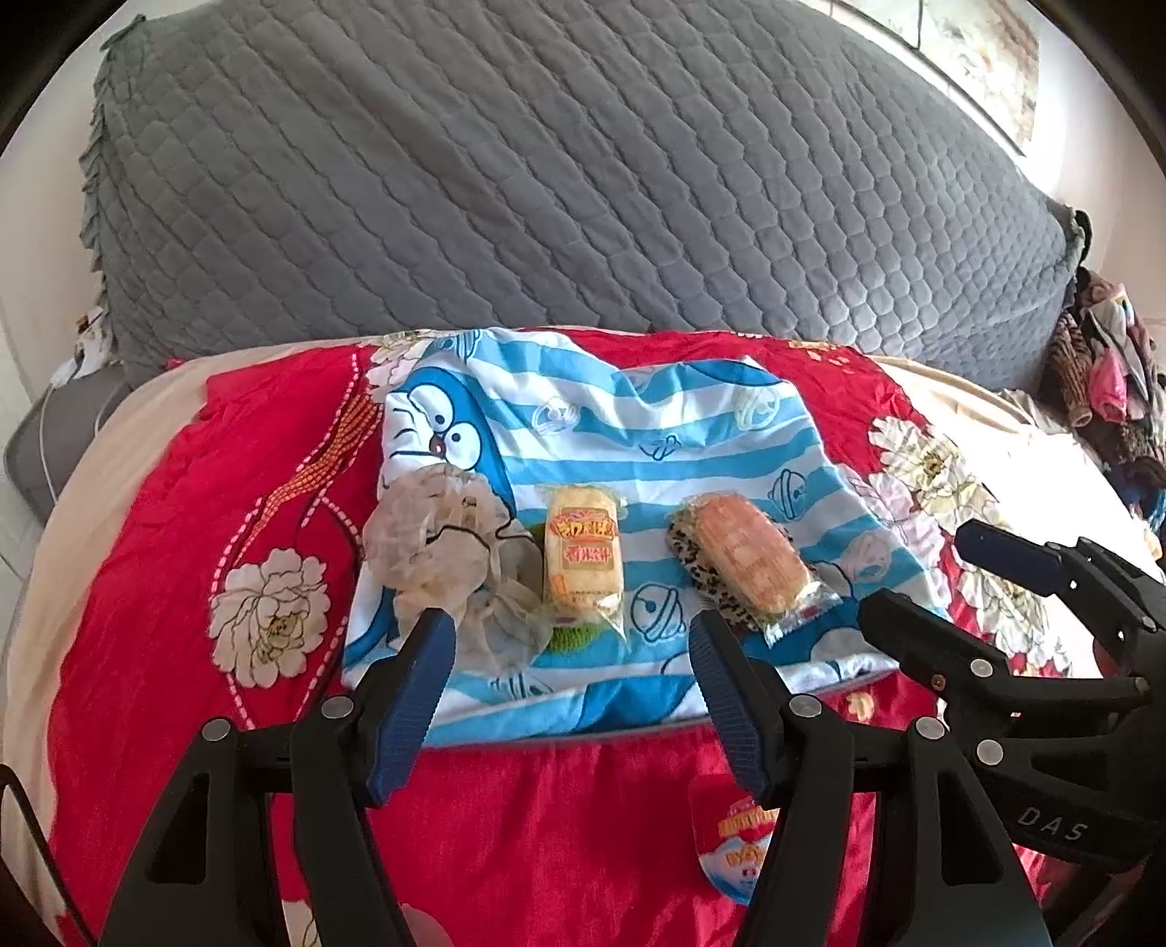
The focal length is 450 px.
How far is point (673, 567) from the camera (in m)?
0.273
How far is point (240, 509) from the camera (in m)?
0.253
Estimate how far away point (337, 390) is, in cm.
35.4
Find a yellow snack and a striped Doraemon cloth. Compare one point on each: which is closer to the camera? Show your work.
Yellow snack: at (584, 564), depth ≈ 22.1 cm
Striped Doraemon cloth: at (524, 409), depth ≈ 29.6 cm
Comparison: 22.1 < 29.6
Closer to the camera: yellow snack
